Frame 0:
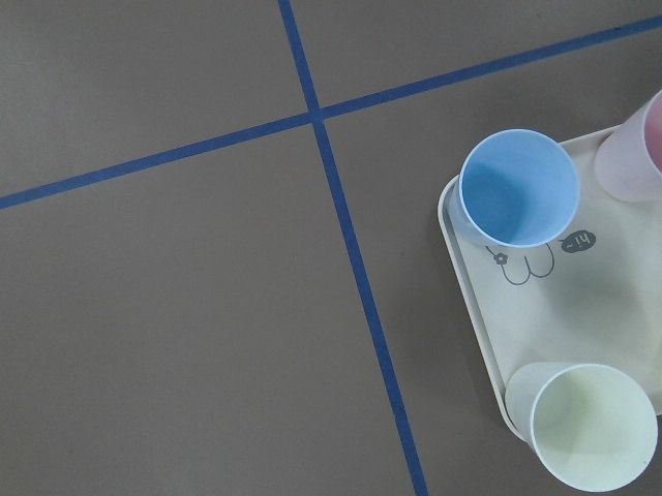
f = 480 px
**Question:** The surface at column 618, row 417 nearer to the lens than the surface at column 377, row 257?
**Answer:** Yes.

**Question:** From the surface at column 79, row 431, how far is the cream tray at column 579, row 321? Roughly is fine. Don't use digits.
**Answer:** Forty-one centimetres.

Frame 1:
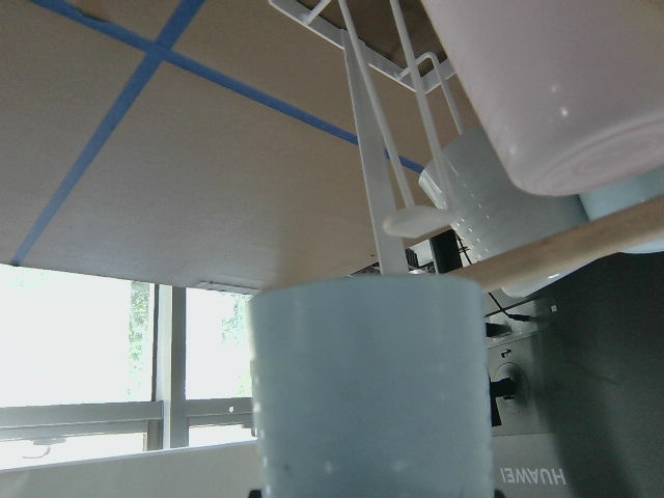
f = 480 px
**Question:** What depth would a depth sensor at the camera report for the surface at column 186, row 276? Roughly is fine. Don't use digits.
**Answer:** Sixty-five centimetres.

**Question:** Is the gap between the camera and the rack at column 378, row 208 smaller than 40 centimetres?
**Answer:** Yes.

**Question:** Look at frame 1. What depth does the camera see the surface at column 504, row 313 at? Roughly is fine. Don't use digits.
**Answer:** Sixty-nine centimetres.

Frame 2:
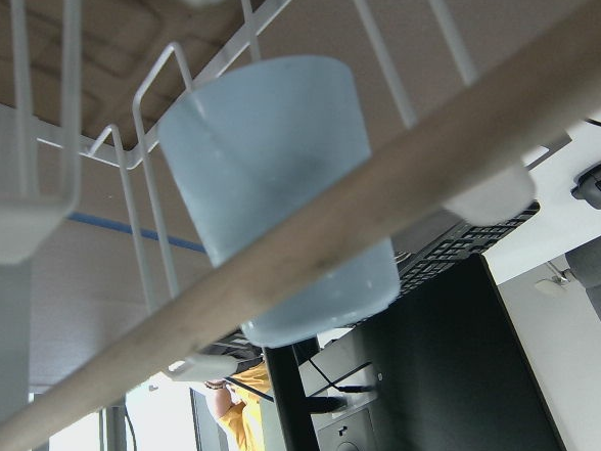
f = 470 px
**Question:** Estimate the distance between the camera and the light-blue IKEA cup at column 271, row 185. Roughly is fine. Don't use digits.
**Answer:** Fourteen centimetres.

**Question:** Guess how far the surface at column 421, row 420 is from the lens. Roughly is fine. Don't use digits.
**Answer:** Fifty-one centimetres.

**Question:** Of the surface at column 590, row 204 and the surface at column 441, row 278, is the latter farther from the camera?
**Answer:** No.

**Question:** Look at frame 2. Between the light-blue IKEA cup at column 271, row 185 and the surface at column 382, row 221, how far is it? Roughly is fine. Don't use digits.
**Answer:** Seven centimetres.

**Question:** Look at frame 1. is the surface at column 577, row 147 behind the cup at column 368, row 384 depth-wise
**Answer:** Yes.

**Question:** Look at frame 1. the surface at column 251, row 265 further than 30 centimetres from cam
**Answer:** Yes.

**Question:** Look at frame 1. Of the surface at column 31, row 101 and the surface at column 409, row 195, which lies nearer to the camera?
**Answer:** The surface at column 409, row 195.

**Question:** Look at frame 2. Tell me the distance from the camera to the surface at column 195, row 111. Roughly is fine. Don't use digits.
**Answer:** Fifteen centimetres.

